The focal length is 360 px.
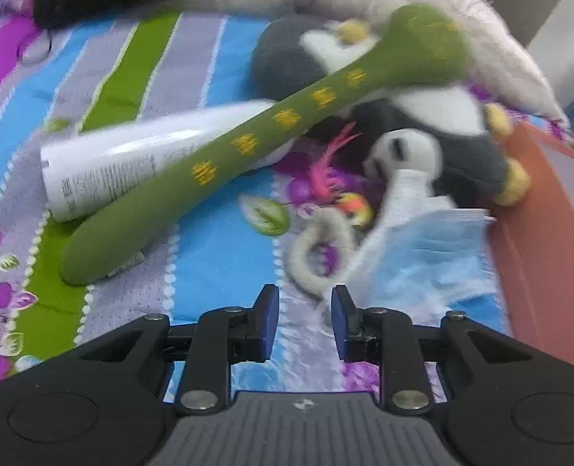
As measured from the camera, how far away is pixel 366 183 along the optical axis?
344 millimetres

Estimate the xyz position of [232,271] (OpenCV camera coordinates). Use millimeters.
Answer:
(-39, 28, 257)

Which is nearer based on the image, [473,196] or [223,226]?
[223,226]

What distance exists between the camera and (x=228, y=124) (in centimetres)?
26.0

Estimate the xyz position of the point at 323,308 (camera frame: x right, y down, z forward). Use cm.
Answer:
(2.7, 5.7, 26.2)

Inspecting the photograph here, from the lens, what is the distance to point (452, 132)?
0.306m

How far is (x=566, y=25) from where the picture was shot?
124.6 cm

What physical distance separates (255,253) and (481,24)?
102.5cm

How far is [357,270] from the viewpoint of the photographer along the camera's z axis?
0.818 ft

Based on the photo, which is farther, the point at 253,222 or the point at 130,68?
the point at 130,68

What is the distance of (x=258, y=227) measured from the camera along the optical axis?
283 mm

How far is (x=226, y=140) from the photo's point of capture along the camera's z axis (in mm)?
243

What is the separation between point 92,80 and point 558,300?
19.92 inches

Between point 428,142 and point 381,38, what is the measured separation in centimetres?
11.7

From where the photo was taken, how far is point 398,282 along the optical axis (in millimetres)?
269

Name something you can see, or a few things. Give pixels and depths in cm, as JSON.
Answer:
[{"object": "panda toy", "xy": [426, 120], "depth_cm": 31.1}, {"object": "green plush stick", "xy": [258, 135], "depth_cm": 24.9}]

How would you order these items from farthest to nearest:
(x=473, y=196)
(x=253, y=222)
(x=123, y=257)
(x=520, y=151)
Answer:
(x=520, y=151), (x=473, y=196), (x=253, y=222), (x=123, y=257)

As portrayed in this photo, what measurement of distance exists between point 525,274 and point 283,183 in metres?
0.267
